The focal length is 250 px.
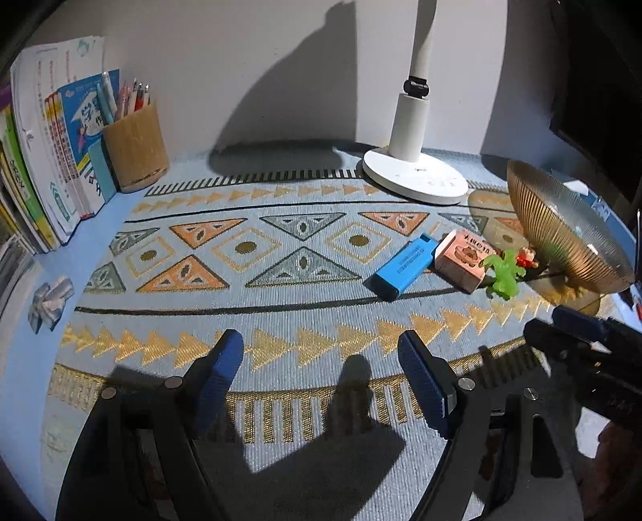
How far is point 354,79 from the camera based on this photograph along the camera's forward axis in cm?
29.2

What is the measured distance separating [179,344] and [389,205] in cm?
24.2

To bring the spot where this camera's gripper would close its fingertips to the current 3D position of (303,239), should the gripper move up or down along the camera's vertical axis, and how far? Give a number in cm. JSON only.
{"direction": "up", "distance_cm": 5.9}

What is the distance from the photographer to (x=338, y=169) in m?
0.320

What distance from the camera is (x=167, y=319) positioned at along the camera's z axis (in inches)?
5.92

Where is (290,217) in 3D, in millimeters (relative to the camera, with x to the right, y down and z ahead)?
(-27, -49, 236)

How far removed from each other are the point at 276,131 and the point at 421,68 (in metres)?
0.243

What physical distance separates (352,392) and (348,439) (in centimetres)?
2.8

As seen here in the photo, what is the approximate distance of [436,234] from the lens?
0.753 ft

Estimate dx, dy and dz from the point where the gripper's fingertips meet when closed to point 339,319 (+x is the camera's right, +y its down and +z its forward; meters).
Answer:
(0.014, -0.001, 0.030)

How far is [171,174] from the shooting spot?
31.4 cm

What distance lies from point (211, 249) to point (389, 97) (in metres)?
0.349

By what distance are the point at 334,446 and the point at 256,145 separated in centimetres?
40.0

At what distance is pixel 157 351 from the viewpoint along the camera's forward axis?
0.132m

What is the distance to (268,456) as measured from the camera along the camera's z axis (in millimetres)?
97

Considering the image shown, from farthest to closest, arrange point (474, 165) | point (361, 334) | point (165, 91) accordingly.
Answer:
1. point (474, 165)
2. point (165, 91)
3. point (361, 334)

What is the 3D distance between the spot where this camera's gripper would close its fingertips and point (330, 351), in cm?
2.2

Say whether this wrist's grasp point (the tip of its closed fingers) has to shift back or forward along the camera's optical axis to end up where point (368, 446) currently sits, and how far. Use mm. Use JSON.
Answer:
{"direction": "back", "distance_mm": 28}

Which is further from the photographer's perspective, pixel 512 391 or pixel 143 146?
pixel 143 146

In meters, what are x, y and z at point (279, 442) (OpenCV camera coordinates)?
(-0.020, 0.091, 0.103)

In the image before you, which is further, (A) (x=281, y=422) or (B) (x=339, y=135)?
(B) (x=339, y=135)

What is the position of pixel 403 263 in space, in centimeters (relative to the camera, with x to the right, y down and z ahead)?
(6.5, -0.3, 18.1)

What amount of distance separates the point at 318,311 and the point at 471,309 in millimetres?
121

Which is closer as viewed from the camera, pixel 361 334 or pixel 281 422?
pixel 281 422

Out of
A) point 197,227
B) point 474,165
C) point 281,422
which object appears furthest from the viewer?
point 474,165

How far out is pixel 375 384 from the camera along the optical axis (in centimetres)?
12.9

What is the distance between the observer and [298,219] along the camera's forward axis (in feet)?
0.769
